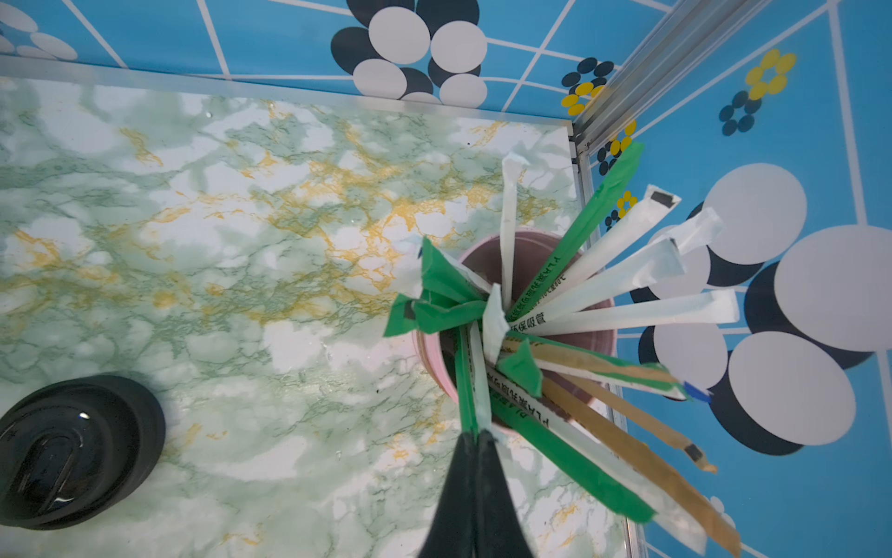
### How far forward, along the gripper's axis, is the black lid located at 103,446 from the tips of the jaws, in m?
0.062 metres.

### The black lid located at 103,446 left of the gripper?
Yes.

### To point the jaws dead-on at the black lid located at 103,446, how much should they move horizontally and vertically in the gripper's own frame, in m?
0.222 metres to the left, then 0.086 metres down.

